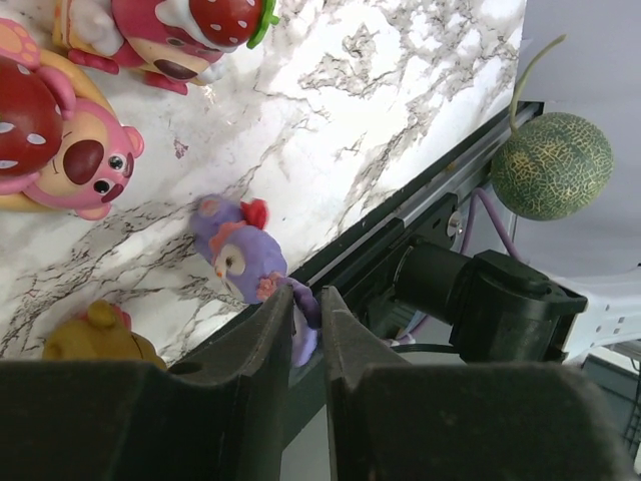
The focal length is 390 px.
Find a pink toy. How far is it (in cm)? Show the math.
Pixel: (90, 172)
Opposite edges: (63, 208), (115, 120)
Size in the image = √((115 − 63)² + (208 − 120)²) = 102 px
Real size ≈ 3.3 cm
Distance from the camera = focal length × real size ÷ size in the image = 390 × 3.3 ÷ 102 = 12.6 cm
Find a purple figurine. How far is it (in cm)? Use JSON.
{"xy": [247, 261], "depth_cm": 16.6}
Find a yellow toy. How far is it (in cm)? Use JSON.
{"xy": [98, 335], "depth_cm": 14.9}
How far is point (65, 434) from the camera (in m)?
0.03
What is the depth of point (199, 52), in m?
0.12
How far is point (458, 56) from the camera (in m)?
0.34
